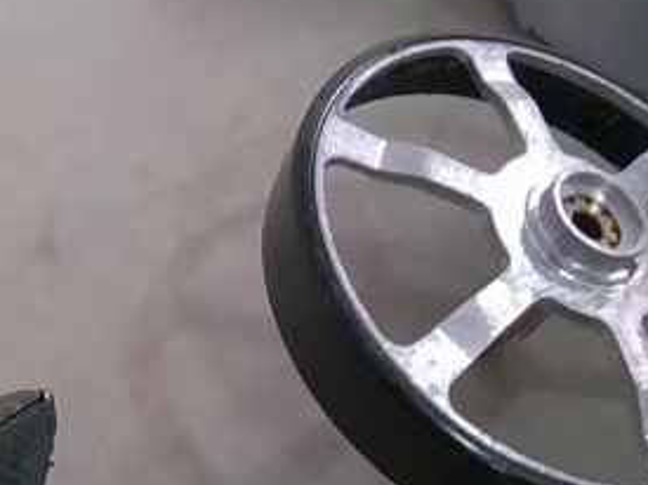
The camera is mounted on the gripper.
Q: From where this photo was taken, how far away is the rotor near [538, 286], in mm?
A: Close to 123mm.
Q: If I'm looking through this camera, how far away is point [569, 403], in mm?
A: Roughly 144mm.
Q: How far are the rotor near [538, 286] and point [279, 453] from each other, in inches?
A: It comes to 1.8in.
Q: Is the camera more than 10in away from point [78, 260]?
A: Nope.
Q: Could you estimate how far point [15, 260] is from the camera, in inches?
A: 6.3in or so.
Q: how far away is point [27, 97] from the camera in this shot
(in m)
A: About 0.189m.
